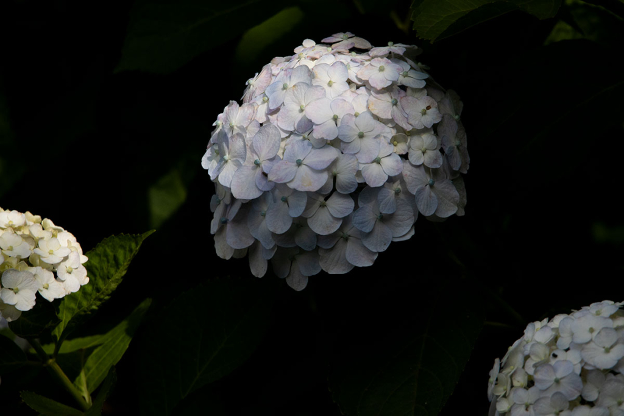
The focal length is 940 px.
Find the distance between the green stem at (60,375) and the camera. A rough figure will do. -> 54 cm
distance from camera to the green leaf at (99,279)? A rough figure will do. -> 55 cm
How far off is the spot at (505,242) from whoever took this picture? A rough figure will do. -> 65 cm
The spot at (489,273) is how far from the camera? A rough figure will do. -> 62 cm
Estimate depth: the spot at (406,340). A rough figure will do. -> 54 cm
